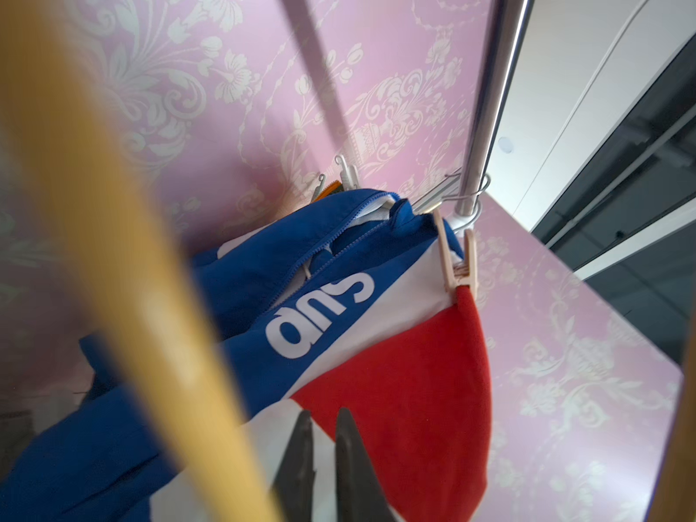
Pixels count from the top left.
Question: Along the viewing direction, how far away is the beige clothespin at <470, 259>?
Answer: Roughly 234 millimetres from the viewpoint.

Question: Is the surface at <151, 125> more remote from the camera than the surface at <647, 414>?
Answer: no

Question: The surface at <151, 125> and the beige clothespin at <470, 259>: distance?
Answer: Around 324 millimetres, point to point.

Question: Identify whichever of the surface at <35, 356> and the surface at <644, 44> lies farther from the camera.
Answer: That would be the surface at <644, 44>.

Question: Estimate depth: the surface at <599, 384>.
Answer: About 637 millimetres from the camera.

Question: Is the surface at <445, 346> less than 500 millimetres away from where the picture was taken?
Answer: yes

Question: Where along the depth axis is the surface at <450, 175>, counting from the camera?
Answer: It's about 794 millimetres away.

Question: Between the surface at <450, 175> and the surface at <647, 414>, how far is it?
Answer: Just about 600 millimetres.

